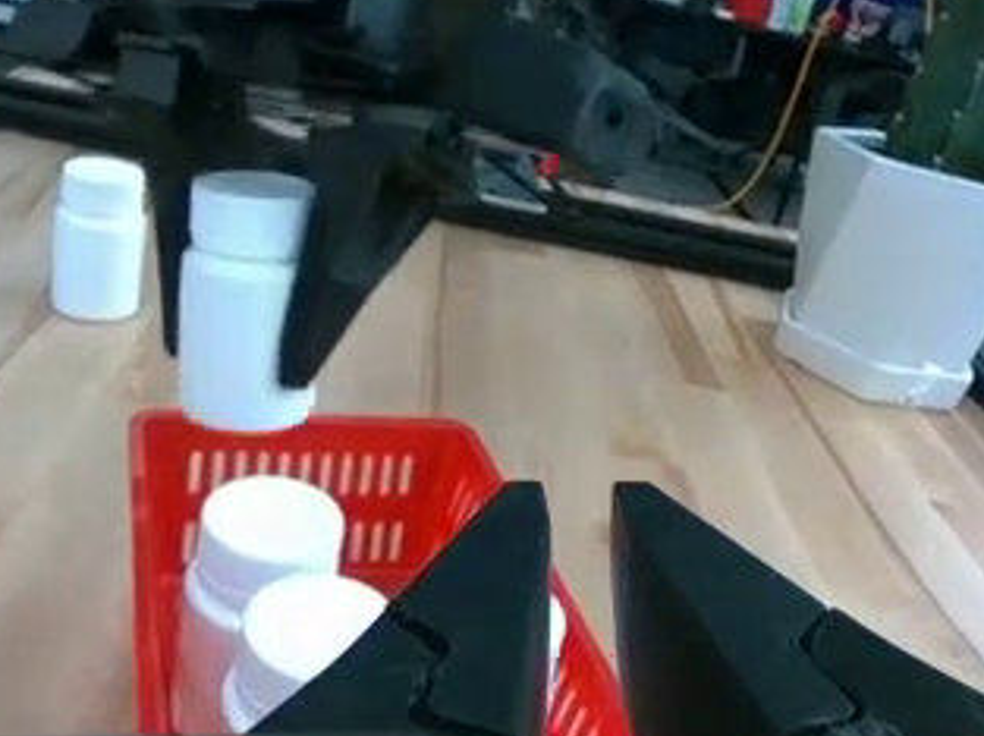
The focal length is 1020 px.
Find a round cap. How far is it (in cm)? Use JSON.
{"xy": [246, 206], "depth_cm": 28.2}
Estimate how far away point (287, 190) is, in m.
0.293
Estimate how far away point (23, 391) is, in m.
0.427
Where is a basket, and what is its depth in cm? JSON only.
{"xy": [407, 476], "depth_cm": 35.9}
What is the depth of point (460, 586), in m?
0.079
